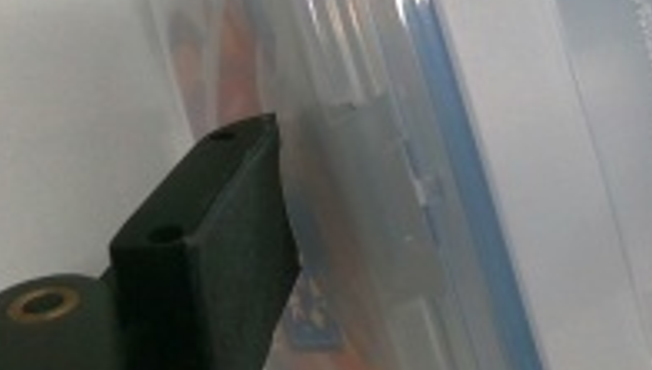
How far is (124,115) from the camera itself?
5.10 inches

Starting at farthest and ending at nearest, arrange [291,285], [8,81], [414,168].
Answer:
[8,81], [291,285], [414,168]

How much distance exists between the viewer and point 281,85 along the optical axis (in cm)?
8.9

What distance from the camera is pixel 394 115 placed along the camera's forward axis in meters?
0.07

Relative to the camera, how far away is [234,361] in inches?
3.02

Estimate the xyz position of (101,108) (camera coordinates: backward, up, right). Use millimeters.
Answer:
(-127, 13, -36)

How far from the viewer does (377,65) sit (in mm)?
72

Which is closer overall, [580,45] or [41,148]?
[580,45]

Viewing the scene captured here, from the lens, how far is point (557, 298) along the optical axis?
7.7 centimetres

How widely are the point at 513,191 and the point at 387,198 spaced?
13 mm

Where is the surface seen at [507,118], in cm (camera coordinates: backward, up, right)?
(-7.5, 0.7, 1.9)

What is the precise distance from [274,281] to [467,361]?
0.087 feet

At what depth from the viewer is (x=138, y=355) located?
0.07m

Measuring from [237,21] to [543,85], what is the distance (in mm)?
43

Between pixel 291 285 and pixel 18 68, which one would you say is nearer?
pixel 291 285

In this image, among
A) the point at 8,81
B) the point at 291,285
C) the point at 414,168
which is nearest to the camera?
the point at 414,168

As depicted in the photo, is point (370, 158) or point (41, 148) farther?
point (41, 148)

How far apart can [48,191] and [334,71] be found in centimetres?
6.3

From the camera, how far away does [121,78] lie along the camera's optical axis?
130mm

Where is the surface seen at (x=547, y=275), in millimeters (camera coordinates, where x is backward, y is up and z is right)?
(-76, -10, 24)

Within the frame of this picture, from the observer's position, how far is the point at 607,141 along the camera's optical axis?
0.09 meters

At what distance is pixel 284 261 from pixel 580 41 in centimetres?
4.6

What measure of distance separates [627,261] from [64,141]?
0.09m
